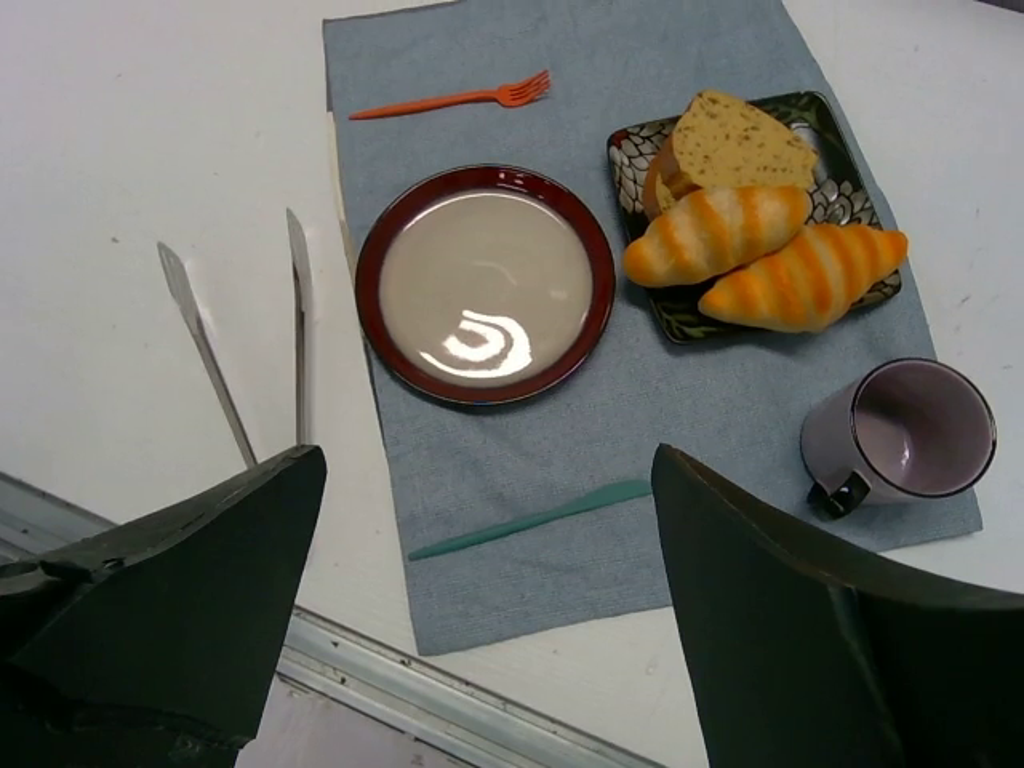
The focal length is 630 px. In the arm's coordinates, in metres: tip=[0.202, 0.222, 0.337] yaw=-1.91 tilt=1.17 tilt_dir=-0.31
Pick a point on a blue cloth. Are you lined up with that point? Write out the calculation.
Blue cloth: pixel (480, 432)
Where the gripper would land if lowered vertically: (528, 537)
Error right in the image ≈ -0.035 m
Error up in the image ≈ 0.077 m
Image right, in the arm's axes = (cos(yaw), sin(yaw)) = (cos(-1.91), sin(-1.91)) = (-0.333, -0.943)
Image up, in the arm's axes = (-sin(yaw), cos(yaw)) = (0.943, -0.333)
Move = error right × image right + error up × image up = -0.035 × (-0.333, -0.943) + 0.077 × (0.943, -0.333) = (0.084, 0.007) m
Goal = tip + move = (0.202, 0.222) + (0.084, 0.007) = (0.286, 0.229) m
Distance to move = √(0.084² + 0.007²) = 0.084 m
Lined up (within 0.02 m)? 0.084 ≥ 0.02, so no
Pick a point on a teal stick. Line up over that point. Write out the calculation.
Teal stick: pixel (536, 520)
Where the gripper would land if lowered vertically: (528, 537)
Error right in the image ≈ 0.006 m
Error up in the image ≈ 0.012 m
Image right, in the arm's axes = (cos(yaw), sin(yaw)) = (cos(-1.91), sin(-1.91)) = (-0.333, -0.943)
Image up, in the arm's axes = (-sin(yaw), cos(yaw)) = (0.943, -0.333)
Move = error right × image right + error up × image up = 0.006 × (-0.333, -0.943) + 0.012 × (0.943, -0.333) = (0.009, -0.010) m
Goal = tip + move = (0.202, 0.222) + (0.009, -0.010) = (0.211, 0.212) m
Distance to move = √(0.009² + (-0.010)²) = 0.013 m
Lined up already (within 0.02 m)? 0.013 < 0.02, so yes
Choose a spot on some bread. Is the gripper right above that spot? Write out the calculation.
Bread: pixel (716, 232)
Where the gripper would land if lowered vertically: (528, 537)
Error right in the image ≈ 0.132 m
Error up in the image ≈ 0.201 m
Image right, in the arm's axes = (cos(yaw), sin(yaw)) = (cos(-1.91), sin(-1.91)) = (-0.333, -0.943)
Image up, in the arm's axes = (-sin(yaw), cos(yaw)) = (0.943, -0.333)
Move = error right × image right + error up × image up = 0.132 × (-0.333, -0.943) + 0.201 × (0.943, -0.333) = (0.146, -0.191) m
Goal = tip + move = (0.202, 0.222) + (0.146, -0.191) = (0.348, 0.031) m
Distance to move = √(0.146² + (-0.191)²) = 0.240 m
Lined up (within 0.02 m)? 0.240 ≥ 0.02, so no
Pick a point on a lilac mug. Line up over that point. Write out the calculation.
Lilac mug: pixel (904, 432)
Where the gripper would land if lowered vertically: (528, 537)
Error right in the image ≈ 0.280 m
Error up in the image ≈ 0.077 m
Image right, in the arm's axes = (cos(yaw), sin(yaw)) = (cos(-1.91), sin(-1.91)) = (-0.333, -0.943)
Image up, in the arm's axes = (-sin(yaw), cos(yaw)) = (0.943, -0.333)
Move = error right × image right + error up × image up = 0.280 × (-0.333, -0.943) + 0.077 × (0.943, -0.333) = (-0.021, -0.290) m
Goal = tip + move = (0.202, 0.222) + (-0.021, -0.290) = (0.181, -0.068) m
Distance to move = √((-0.021)² + (-0.290)²) = 0.291 m
Lined up already (within 0.02 m)? 0.291 ≥ 0.02, so no
